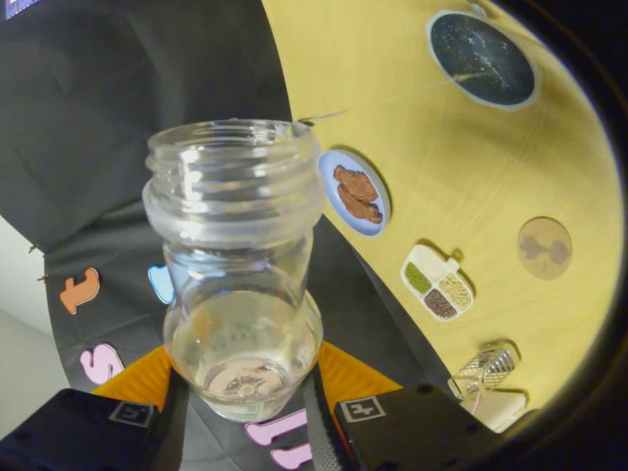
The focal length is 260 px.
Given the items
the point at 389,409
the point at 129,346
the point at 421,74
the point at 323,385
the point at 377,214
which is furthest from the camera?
the point at 129,346

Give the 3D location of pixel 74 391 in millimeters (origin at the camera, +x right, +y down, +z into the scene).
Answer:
(-83, 70, 48)

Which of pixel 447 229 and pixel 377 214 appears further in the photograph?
pixel 377 214

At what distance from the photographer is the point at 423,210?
390 mm

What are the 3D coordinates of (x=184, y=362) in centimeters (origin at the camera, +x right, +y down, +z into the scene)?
(-5.0, 6.1, 8.6)

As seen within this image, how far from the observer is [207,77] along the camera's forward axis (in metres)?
0.547

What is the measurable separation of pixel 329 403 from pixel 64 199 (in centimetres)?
103.6

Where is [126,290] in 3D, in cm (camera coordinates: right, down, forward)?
(-66.6, 23.4, 75.2)

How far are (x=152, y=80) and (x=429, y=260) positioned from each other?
2.610 feet

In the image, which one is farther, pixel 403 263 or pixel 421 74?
pixel 403 263

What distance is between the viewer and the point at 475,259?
332mm

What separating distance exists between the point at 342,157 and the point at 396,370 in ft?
2.235

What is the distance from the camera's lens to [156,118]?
585 mm

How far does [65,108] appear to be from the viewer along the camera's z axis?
1.217 ft

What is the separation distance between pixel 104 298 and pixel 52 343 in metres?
0.983

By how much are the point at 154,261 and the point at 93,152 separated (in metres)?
0.499

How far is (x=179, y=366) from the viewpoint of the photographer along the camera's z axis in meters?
0.087

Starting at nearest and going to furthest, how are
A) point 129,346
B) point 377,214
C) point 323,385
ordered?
point 323,385 < point 377,214 < point 129,346

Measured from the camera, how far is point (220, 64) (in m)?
0.529

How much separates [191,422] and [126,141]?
102.8 cm

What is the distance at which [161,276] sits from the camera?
78.0cm

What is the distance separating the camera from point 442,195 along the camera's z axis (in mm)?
337

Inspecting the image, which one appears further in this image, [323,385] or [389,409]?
[323,385]
